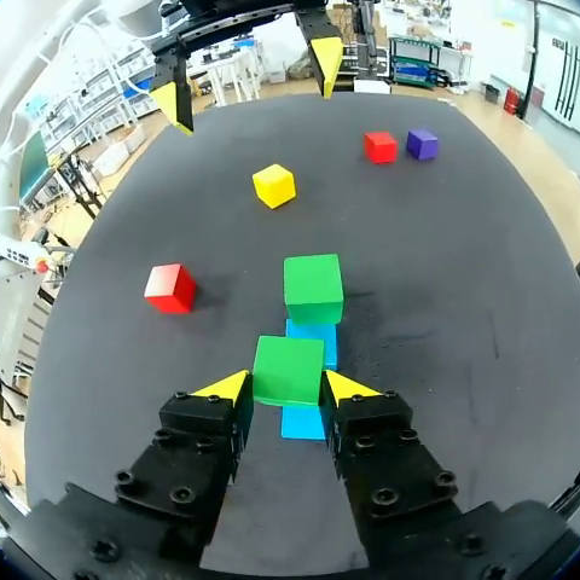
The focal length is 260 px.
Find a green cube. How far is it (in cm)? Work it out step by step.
Pixel: (313, 277)
Edge pixels: (313, 256), (313, 323)
Size in the image = 323 - 256 = 67 px
Real size ≈ 3.7 cm
Depth = focal length · real size / size in the image = 260 · 3.7 / 67 = 14.4 cm
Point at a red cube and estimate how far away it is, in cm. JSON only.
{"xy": [170, 290], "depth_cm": 17.9}
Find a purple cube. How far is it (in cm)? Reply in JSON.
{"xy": [421, 144], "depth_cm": 26.1}
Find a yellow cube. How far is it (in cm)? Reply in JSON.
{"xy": [276, 186], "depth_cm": 23.8}
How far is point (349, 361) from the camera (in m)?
0.166
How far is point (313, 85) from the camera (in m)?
2.711
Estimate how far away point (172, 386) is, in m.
0.169
